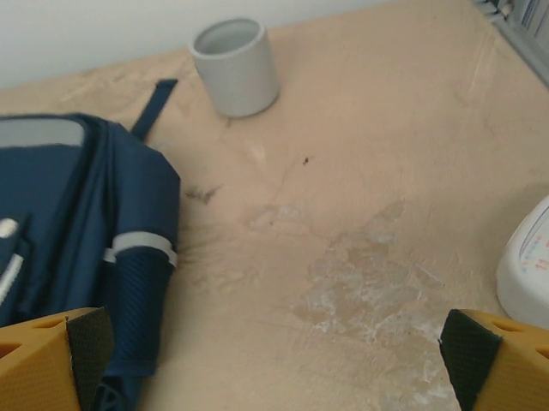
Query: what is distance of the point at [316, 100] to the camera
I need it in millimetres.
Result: That's 337 millimetres.
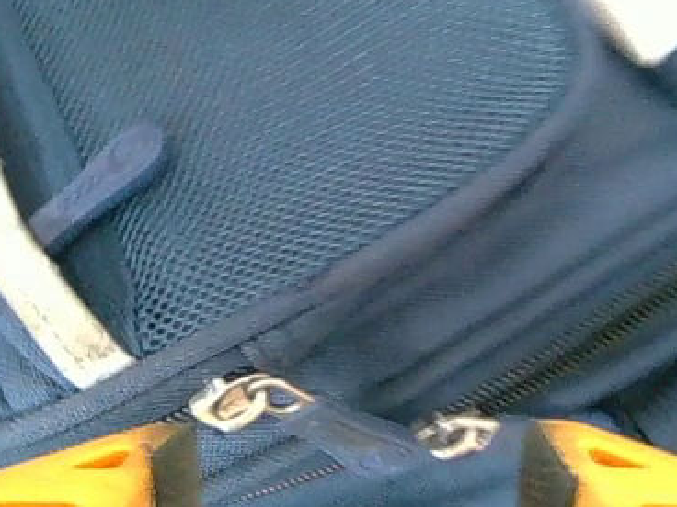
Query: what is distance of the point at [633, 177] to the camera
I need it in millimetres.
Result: That's 128 millimetres.
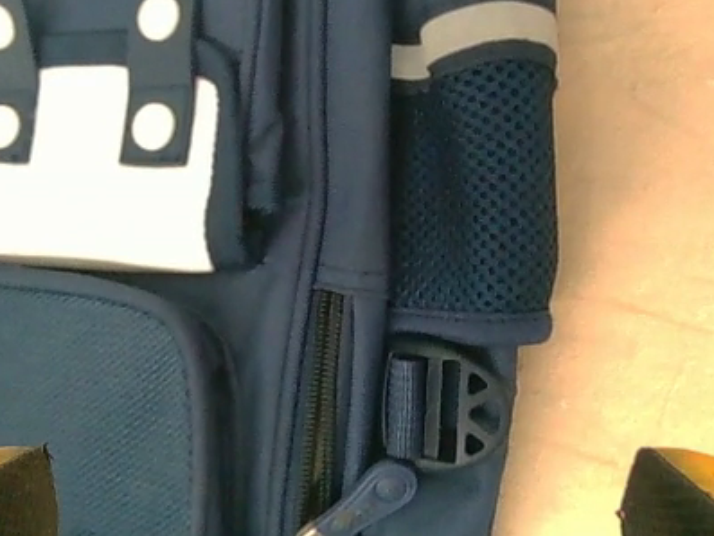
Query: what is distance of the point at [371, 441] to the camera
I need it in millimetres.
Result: That's 184 millimetres.
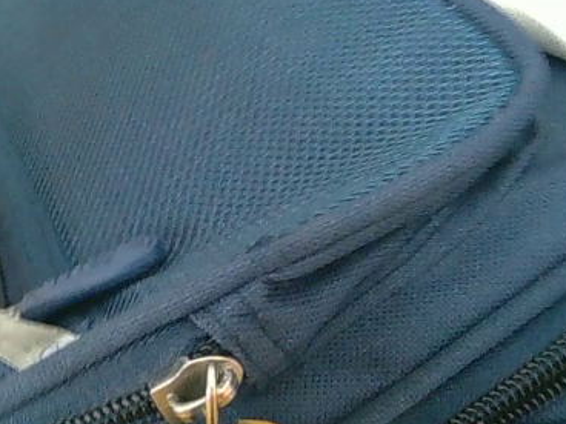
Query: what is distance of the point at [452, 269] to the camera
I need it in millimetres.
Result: That's 110 millimetres.
